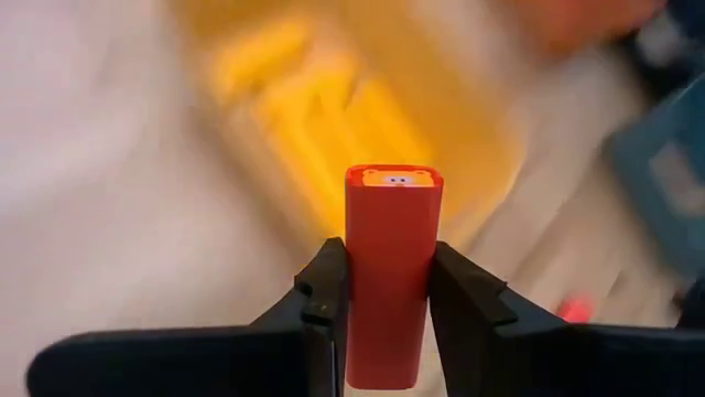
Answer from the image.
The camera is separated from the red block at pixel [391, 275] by 3.7 inches.
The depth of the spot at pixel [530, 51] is 15.2 inches.
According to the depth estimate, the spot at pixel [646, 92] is 18.5 inches from the camera.
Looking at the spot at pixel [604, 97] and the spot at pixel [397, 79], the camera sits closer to the spot at pixel [397, 79].
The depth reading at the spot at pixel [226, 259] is 8.1 inches.
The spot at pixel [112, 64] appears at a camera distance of 8.1 inches.
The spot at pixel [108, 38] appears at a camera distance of 8.2 inches.
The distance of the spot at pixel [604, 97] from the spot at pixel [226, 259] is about 18.4 inches.
